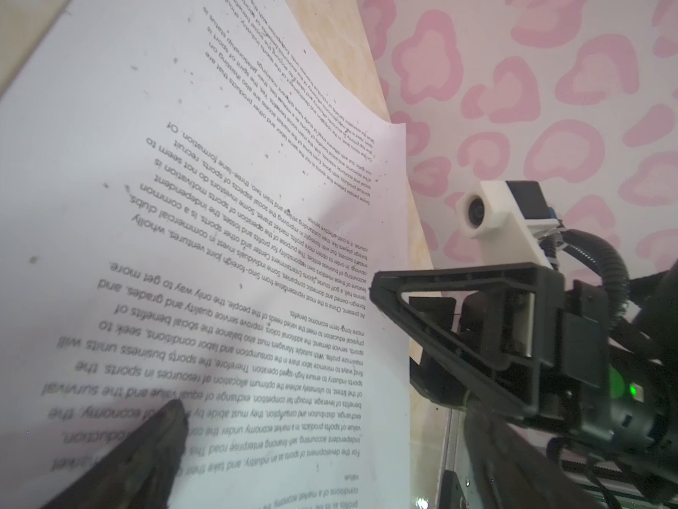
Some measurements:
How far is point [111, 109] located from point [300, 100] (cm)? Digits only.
11.2
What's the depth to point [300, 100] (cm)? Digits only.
17.7
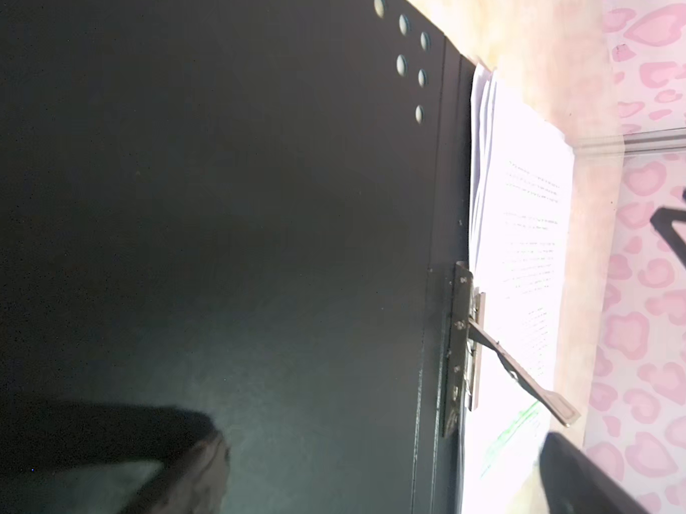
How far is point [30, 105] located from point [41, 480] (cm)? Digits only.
6.9
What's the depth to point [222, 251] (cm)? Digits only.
9.6
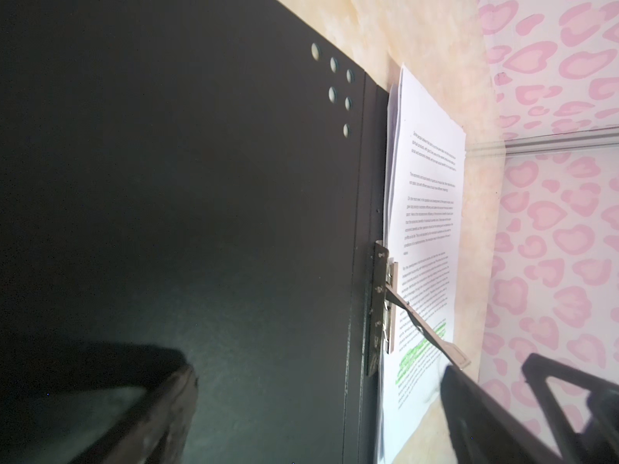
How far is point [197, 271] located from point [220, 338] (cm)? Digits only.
2.8
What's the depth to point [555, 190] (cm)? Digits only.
64.5
